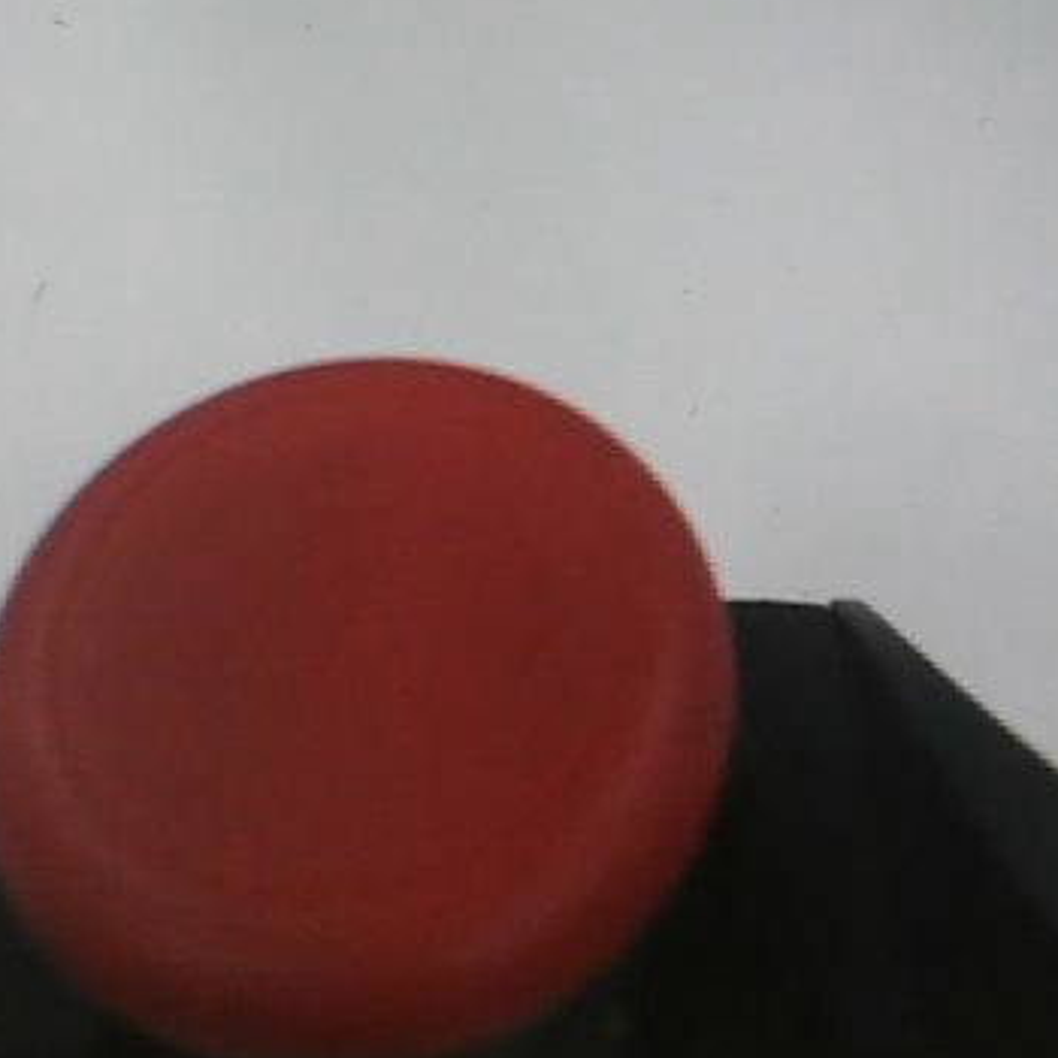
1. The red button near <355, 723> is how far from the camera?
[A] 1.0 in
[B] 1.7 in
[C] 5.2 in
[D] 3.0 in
[D]
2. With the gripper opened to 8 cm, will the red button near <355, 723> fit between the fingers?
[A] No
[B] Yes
[B]
